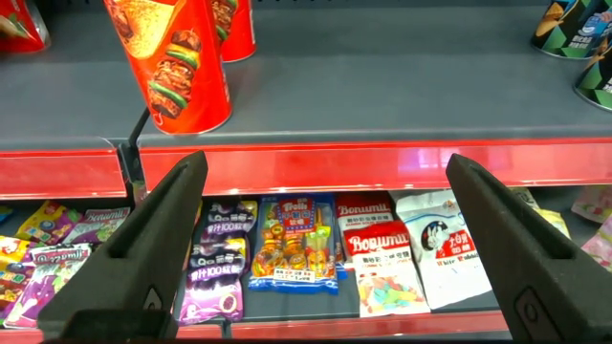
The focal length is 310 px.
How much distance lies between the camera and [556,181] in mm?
264

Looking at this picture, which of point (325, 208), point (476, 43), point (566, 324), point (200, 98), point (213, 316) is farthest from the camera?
point (325, 208)

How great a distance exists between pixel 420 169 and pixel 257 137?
136mm

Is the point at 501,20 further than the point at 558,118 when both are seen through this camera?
Yes

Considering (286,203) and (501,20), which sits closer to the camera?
(501,20)

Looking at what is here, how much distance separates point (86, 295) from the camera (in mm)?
67

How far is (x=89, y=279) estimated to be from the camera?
7.0cm

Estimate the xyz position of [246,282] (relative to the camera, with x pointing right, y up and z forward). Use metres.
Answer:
(-0.113, -0.202, 0.599)

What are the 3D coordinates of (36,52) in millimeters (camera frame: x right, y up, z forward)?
(-314, 148, 359)

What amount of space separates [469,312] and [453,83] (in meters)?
0.442

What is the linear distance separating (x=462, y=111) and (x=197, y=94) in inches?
8.81

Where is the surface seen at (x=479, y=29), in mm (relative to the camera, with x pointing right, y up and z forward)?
(230, 196, 403)

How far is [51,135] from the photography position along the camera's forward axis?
258mm

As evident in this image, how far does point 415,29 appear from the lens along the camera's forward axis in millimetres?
403

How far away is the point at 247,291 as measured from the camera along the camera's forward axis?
587mm

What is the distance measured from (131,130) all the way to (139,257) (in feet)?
0.737

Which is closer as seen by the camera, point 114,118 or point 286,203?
point 114,118

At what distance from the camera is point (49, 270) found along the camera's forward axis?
0.623 meters

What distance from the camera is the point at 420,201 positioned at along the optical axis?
66.1cm

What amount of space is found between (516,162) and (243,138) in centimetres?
22.6

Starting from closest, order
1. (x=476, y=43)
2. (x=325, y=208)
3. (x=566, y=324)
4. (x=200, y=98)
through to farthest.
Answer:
(x=566, y=324) → (x=200, y=98) → (x=476, y=43) → (x=325, y=208)

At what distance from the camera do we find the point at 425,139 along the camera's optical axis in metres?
0.252
